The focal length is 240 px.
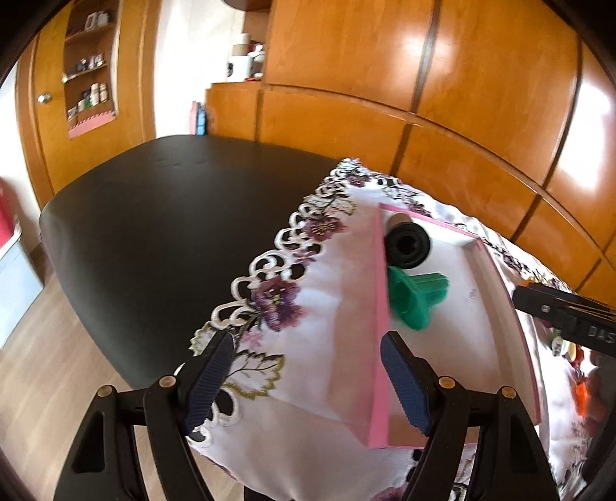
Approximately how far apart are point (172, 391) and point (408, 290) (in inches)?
7.63

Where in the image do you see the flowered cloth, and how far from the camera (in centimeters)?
(327, 308), 21.9 centimeters

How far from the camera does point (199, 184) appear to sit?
37.1cm

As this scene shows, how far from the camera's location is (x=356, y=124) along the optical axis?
1.563 ft

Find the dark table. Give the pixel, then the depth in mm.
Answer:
(161, 231), 273 mm

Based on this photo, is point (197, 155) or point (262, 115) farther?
point (262, 115)

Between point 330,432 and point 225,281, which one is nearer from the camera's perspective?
point 330,432

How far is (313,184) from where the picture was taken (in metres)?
0.402

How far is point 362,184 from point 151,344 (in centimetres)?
42.3

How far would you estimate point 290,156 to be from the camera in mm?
508

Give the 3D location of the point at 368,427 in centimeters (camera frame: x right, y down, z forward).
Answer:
(4.6, 11.8, 14.4)

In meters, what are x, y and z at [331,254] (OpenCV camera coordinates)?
(0.030, -0.018, 0.275)

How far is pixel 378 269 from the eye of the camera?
229 mm

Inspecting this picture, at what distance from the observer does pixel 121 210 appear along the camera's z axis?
0.301 metres

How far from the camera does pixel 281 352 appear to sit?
182 mm

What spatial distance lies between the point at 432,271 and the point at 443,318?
0.072m

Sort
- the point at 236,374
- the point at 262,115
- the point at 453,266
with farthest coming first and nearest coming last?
1. the point at 262,115
2. the point at 453,266
3. the point at 236,374

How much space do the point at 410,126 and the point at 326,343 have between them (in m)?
0.502

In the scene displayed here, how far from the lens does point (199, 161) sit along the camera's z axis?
1.474 feet
